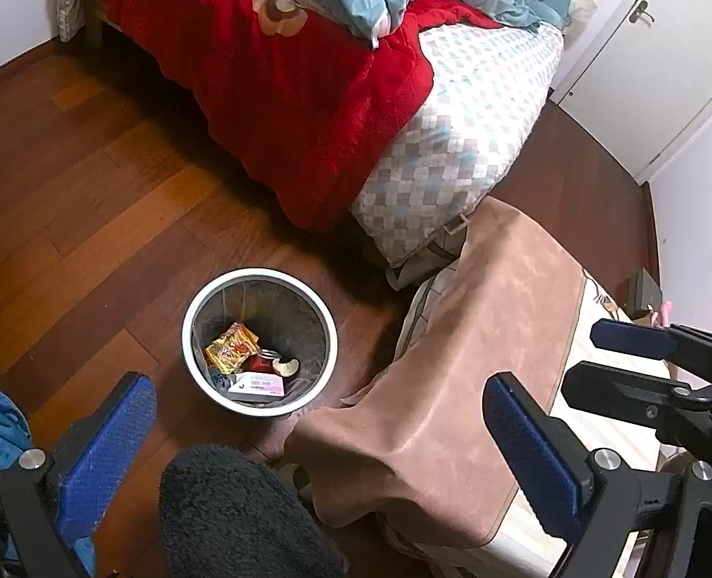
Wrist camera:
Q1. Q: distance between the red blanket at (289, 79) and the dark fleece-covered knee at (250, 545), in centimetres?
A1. 79.3

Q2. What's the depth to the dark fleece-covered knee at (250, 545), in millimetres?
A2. 304

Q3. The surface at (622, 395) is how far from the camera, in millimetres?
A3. 114

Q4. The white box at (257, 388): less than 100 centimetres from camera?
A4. yes

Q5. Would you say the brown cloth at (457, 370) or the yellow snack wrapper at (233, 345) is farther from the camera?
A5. yellow snack wrapper

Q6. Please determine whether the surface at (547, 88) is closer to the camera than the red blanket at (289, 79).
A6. no

